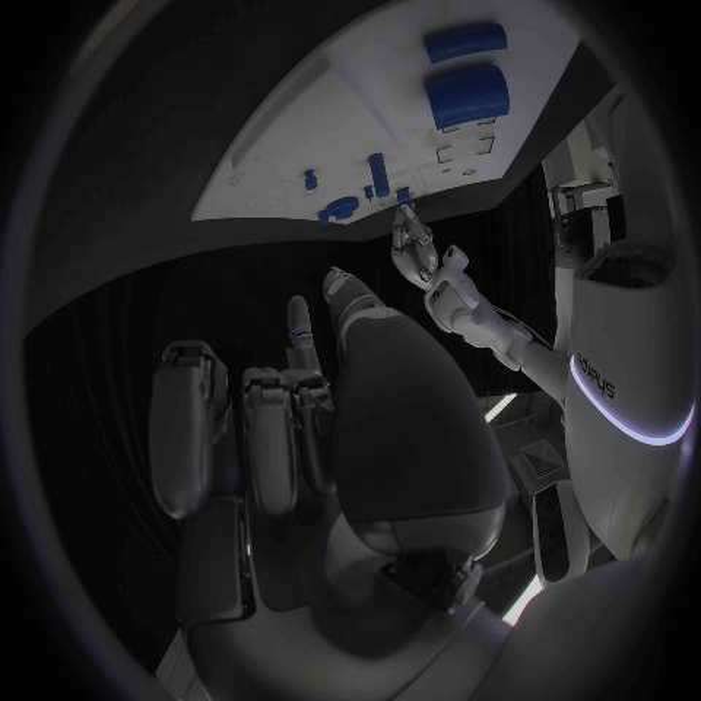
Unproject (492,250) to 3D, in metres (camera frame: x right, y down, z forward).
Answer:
(1.023, -0.549, 1.080)

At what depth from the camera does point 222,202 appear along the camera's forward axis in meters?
0.186

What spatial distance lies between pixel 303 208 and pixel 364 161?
157 mm

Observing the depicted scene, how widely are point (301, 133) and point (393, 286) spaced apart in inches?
39.04

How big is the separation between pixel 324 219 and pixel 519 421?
3.120 m

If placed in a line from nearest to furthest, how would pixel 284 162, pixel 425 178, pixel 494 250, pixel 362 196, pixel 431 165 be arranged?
pixel 284 162
pixel 431 165
pixel 425 178
pixel 362 196
pixel 494 250

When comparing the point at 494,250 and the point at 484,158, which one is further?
the point at 494,250

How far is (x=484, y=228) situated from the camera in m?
1.061

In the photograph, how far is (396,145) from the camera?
0.162 meters

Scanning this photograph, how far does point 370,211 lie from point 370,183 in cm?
16.5

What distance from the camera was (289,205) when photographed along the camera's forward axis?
271mm

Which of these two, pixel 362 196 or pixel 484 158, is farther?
pixel 362 196

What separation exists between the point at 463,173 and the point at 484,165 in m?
0.037

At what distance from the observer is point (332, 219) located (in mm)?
421

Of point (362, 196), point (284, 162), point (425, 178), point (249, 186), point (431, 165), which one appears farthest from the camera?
point (362, 196)

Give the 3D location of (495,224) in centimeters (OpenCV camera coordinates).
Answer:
(104.7, -69.8, 103.2)

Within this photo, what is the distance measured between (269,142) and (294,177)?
0.067 metres

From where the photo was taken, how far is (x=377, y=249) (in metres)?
1.001

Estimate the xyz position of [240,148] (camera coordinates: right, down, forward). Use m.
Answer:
(-0.089, -0.135, 0.117)

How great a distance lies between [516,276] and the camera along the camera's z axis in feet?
3.480

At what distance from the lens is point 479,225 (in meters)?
1.061

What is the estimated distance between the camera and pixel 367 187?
0.283m

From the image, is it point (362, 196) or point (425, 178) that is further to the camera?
point (362, 196)
